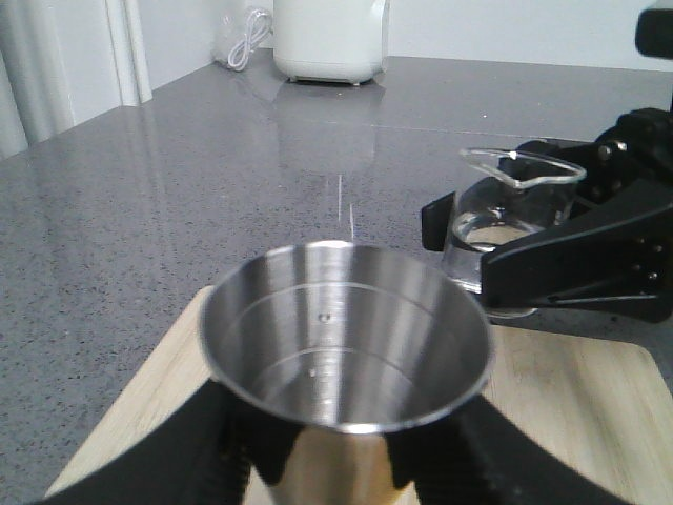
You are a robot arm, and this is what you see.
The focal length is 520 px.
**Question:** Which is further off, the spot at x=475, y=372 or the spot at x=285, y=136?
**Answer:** the spot at x=285, y=136

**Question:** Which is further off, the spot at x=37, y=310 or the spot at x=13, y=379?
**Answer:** the spot at x=37, y=310

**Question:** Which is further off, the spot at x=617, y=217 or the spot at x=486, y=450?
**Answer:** the spot at x=617, y=217

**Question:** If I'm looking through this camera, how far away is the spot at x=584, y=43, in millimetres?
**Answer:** 1159 millimeters

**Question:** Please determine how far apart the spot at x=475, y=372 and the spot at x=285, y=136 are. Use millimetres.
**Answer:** 611 millimeters

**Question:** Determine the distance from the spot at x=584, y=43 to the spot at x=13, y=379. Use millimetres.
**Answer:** 1236 millimeters

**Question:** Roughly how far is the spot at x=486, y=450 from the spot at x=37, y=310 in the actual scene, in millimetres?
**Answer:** 350 millimeters

